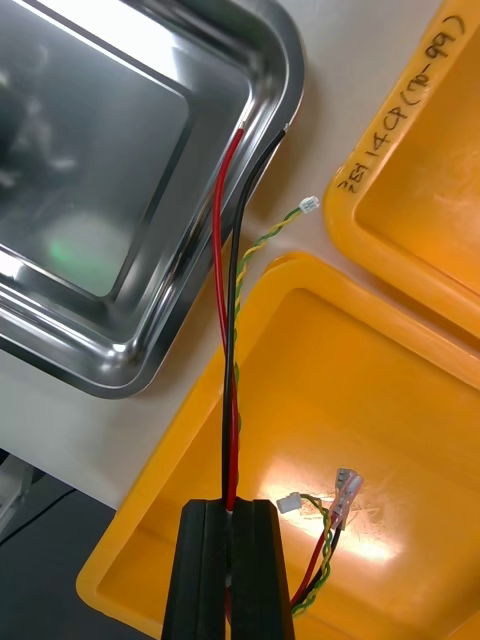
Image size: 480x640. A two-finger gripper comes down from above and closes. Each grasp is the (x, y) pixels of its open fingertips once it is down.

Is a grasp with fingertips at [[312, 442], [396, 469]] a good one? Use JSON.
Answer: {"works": false, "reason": "misses"}

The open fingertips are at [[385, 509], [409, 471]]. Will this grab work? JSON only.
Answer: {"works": false, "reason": "misses"}

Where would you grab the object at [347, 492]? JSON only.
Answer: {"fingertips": [[299, 473], [385, 490]]}

